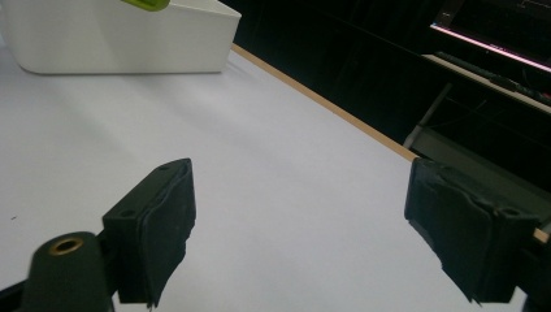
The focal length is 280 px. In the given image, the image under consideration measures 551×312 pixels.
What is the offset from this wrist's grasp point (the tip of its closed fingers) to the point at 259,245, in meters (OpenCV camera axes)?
(-0.021, 0.061, 0.103)

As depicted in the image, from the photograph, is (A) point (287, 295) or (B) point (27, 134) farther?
(B) point (27, 134)

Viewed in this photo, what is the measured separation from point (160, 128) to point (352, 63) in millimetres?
1488

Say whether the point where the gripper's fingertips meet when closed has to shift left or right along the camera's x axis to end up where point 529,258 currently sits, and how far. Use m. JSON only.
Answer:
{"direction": "right", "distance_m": 0.049}

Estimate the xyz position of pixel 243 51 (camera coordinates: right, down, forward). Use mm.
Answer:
(-76, -255, 690)

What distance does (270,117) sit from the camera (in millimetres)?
399

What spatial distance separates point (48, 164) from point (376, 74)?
1642 millimetres

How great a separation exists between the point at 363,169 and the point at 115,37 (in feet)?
1.103

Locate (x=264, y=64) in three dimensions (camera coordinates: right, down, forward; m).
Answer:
(-0.024, -0.214, 0.660)

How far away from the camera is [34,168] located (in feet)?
0.669

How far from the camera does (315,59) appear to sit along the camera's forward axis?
1.605 metres

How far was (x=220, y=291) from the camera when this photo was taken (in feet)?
0.577

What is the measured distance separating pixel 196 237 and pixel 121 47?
10.20 inches

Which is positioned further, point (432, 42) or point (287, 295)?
point (432, 42)

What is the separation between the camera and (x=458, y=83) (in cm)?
101.8

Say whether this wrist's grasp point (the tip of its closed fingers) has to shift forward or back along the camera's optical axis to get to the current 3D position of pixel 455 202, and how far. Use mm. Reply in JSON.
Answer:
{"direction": "back", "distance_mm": 36}

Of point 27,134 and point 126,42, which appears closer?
point 27,134

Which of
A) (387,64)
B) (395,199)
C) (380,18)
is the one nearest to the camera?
(395,199)

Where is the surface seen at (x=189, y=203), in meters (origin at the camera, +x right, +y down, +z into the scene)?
(-0.027, 0.015, 0.089)

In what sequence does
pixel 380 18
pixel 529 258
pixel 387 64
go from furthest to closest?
pixel 387 64 > pixel 380 18 > pixel 529 258

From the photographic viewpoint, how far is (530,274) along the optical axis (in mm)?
64

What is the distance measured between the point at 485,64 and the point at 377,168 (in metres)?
1.417

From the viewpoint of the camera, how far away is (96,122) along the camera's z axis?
26.7cm

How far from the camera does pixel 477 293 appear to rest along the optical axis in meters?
0.071

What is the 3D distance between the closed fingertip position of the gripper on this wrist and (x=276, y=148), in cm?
22.3

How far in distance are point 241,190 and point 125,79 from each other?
0.221 metres

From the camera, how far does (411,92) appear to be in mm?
1600
